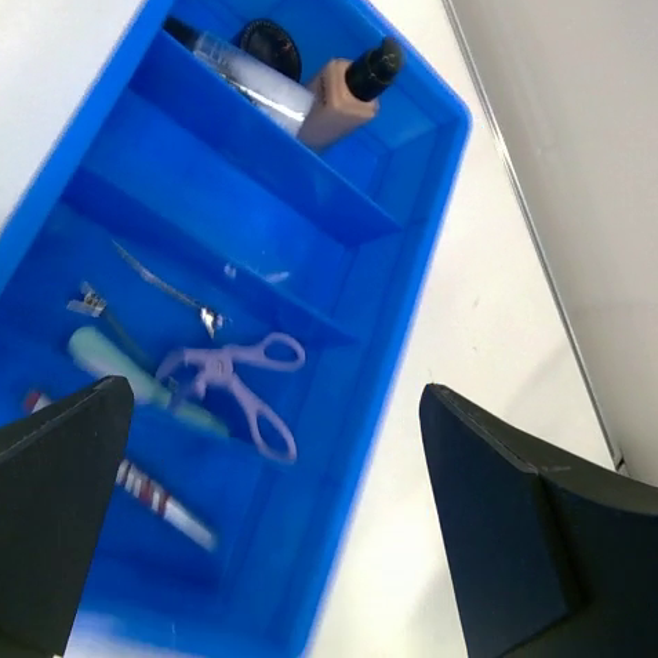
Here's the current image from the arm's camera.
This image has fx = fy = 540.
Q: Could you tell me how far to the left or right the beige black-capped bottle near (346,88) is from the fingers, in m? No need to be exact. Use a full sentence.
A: Seen from the wrist camera, the beige black-capped bottle near (346,88) is offset from the fingertips by 0.03 m right.
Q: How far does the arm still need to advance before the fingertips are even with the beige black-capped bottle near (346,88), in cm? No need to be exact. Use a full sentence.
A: For the fingertips to be even with the beige black-capped bottle near (346,88), the arm must advance 22 cm.
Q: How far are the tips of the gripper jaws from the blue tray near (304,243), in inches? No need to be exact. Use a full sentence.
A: The gap from the gripper tips to the blue tray near (304,243) is around 9 in.
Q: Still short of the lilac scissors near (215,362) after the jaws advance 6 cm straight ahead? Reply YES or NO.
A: YES
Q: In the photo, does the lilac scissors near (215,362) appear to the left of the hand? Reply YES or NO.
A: YES
